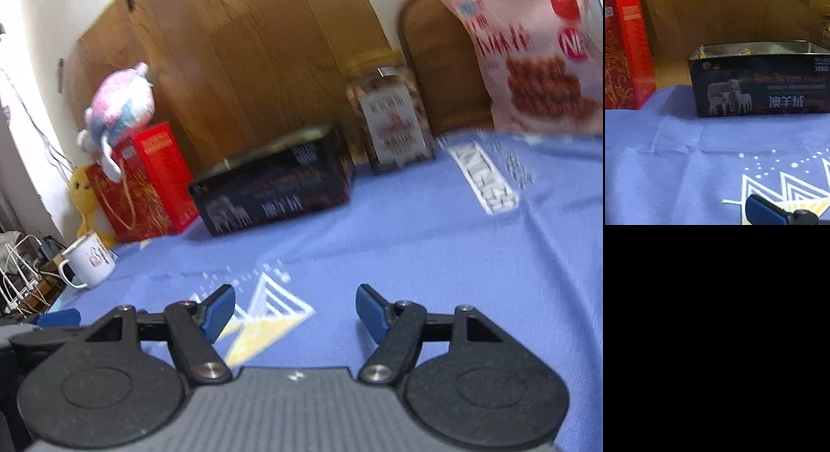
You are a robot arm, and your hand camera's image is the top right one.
What's the camera's distance to the black open-topped tin at pixel (763, 81)?
Answer: 301 mm
farther from camera: the spot at (730, 181) than the spot at (711, 24)? (Y/N)
Answer: N
Who's closer to the camera, the spot at (725, 161) or the spot at (696, 202)?
Answer: the spot at (696, 202)
